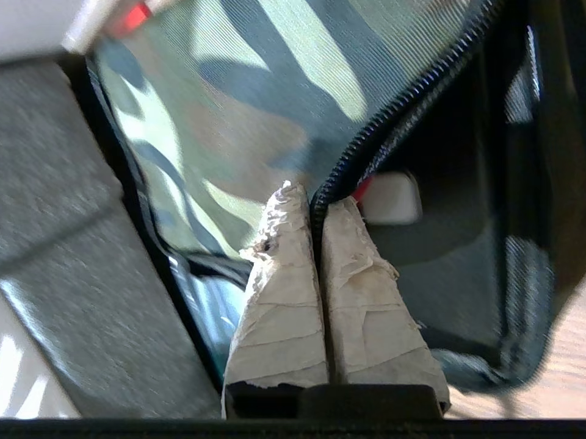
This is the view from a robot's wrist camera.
**Question:** Along the viewing direction, how far away is the spot at pixel (41, 57)?
**Answer:** roughly 56.5 centimetres

**Question:** what is distance of the spot at pixel (24, 161) to the camera
**Answer:** roughly 54.5 centimetres

**Question:** Is the spot at pixel (21, 222) further back in the scene than the spot at pixel (571, 360)? Yes or no?
**Answer:** yes

